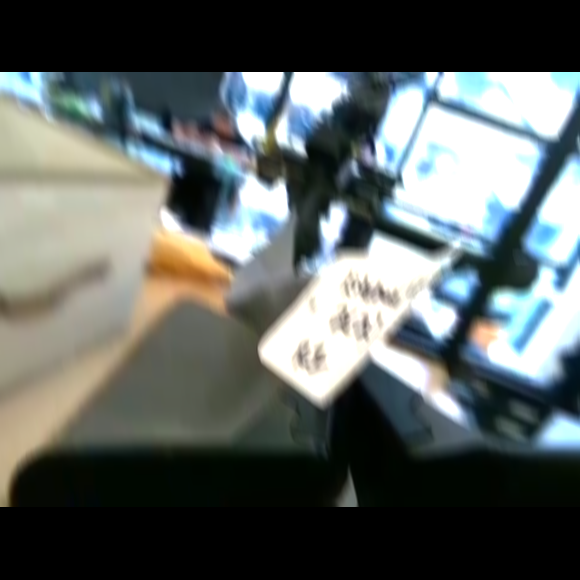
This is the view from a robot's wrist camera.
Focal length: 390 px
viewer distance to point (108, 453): 0.04 m
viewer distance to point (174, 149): 2.20 m
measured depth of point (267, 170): 0.55 m
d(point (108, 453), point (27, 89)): 3.09 m
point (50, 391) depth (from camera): 0.39 m
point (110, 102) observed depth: 2.16 m
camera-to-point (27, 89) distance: 2.38 m
